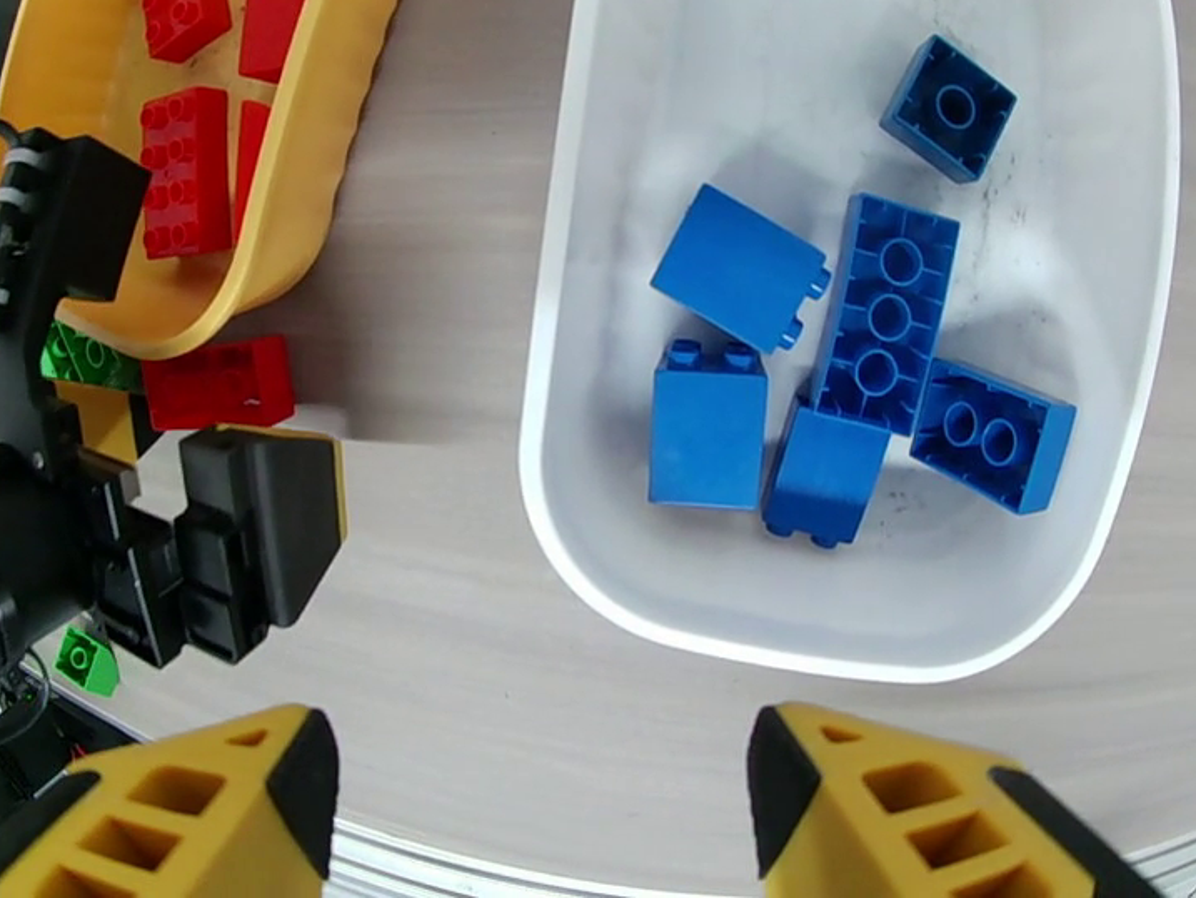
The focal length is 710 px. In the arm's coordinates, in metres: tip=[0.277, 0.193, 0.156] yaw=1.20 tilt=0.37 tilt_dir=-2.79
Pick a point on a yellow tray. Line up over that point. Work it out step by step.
Yellow tray: pixel (79, 75)
Spot straight below the gripper: (661, 495)
Offset right in the picture ≈ -0.240 m
Offset up in the picture ≈ 0.158 m
Picture right, in the arm's axes = (cos(yaw), sin(yaw)) = (cos(1.20), sin(1.20)) = (0.362, 0.932)
Picture up, in the arm's axes = (-sin(yaw), cos(yaw)) = (-0.932, 0.362)
Move = offset right * picture right + offset up * picture up = -0.240 * (0.362, 0.932) + 0.158 * (-0.932, 0.362) = (-0.234, -0.166) m
Goal = tip + move = (0.277, 0.193) + (-0.234, -0.166) = (0.043, 0.027) m
Distance to move = sqrt((-0.234)^2 + (-0.166)^2) = 0.287 m
Lined up to begin with (within 0.02 m)? 0.287 >= 0.02, so no
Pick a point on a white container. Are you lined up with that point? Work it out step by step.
White container: pixel (751, 19)
Spot straight below the gripper: (661, 495)
Offset right in the picture ≈ 0.026 m
Offset up in the picture ≈ 0.141 m
Picture right, in the arm's axes = (cos(yaw), sin(yaw)) = (cos(1.20), sin(1.20)) = (0.362, 0.932)
Picture up, in the arm's axes = (-sin(yaw), cos(yaw)) = (-0.932, 0.362)
Move = offset right * picture right + offset up * picture up = 0.026 * (0.362, 0.932) + 0.141 * (-0.932, 0.362) = (-0.122, 0.075) m
Goal = tip + move = (0.277, 0.193) + (-0.122, 0.075) = (0.155, 0.268) m
Distance to move = sqrt((-0.122)^2 + 0.075^2) = 0.143 m
Lined up (within 0.02 m)? 0.143 >= 0.02, so no
